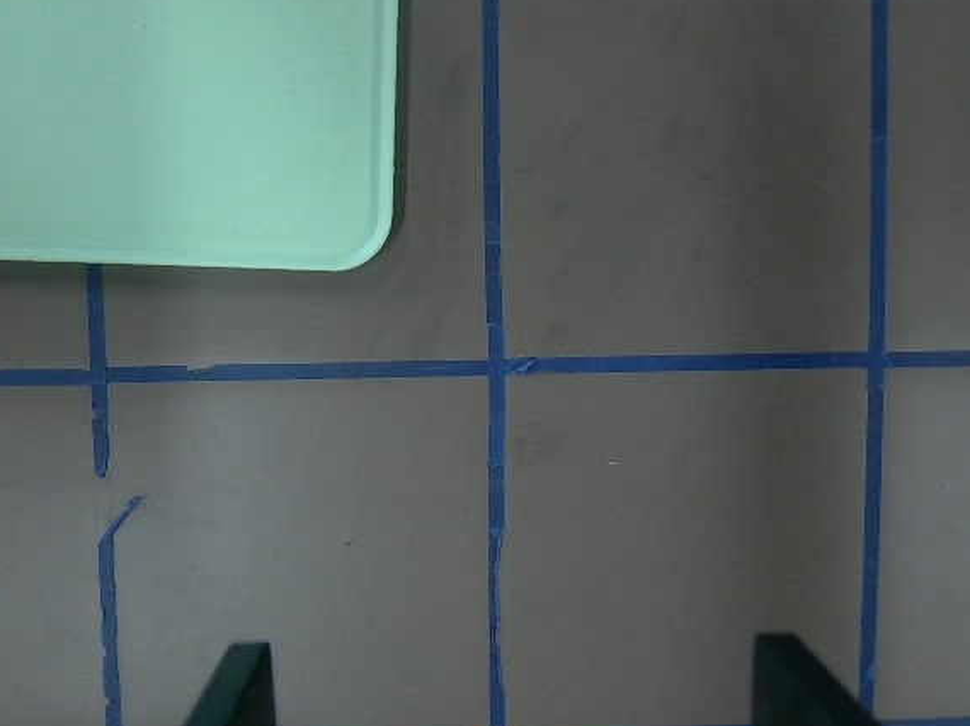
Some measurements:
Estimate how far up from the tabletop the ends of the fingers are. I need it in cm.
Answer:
33.4 centimeters.
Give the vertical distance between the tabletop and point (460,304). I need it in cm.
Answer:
0.0 centimeters.
